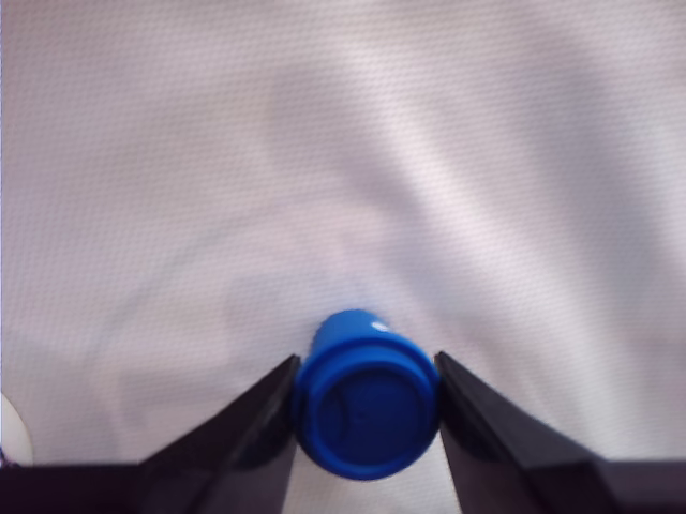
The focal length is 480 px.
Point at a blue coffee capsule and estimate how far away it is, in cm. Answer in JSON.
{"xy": [366, 412], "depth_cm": 10.7}
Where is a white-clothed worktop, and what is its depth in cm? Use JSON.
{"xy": [343, 162], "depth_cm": 14.1}
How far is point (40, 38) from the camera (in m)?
0.125
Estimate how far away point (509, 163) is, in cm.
14.7
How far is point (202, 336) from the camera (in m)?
0.148
